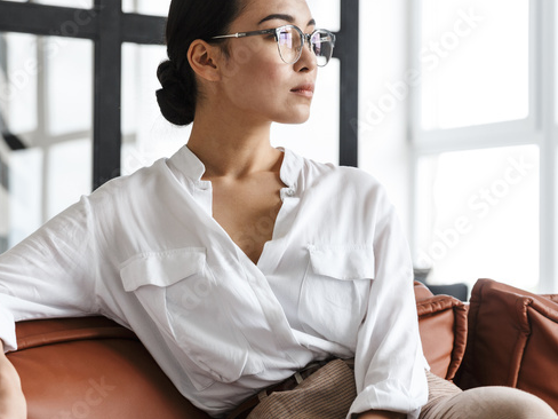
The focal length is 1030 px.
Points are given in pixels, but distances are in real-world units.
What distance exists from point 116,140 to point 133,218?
2600 millimetres

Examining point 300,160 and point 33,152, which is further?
point 33,152

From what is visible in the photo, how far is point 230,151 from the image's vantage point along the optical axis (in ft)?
5.93

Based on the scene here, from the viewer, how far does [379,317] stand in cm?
162

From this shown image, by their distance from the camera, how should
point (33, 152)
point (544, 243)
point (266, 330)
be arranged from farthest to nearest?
point (544, 243) → point (33, 152) → point (266, 330)

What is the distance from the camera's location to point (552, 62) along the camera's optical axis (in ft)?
20.9

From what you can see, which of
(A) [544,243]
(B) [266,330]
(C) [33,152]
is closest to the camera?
(B) [266,330]

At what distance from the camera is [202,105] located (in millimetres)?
1857

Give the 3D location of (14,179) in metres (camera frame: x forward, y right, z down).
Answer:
(4.15, -1.04, -0.12)

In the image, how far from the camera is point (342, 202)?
68.7 inches

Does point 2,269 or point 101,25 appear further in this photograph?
point 101,25

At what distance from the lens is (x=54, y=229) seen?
1678 mm

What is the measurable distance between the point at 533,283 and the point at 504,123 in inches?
42.1

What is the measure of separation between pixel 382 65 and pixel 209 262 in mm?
5906

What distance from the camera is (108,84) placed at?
4225mm

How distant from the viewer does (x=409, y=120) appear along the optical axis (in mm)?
7514

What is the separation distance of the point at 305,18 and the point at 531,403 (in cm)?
80

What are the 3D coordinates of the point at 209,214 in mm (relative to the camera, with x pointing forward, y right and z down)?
(1680, -112, 9)

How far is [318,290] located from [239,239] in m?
0.17

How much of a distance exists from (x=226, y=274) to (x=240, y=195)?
0.63ft

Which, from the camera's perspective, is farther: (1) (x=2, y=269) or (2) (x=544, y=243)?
(2) (x=544, y=243)

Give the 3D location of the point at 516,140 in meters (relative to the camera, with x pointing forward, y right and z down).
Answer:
(6.60, 1.53, -0.45)

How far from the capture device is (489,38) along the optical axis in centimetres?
699
